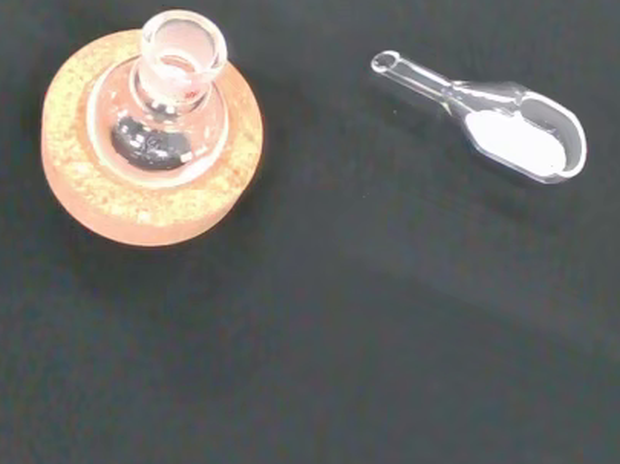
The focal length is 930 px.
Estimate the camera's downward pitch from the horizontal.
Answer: 67°
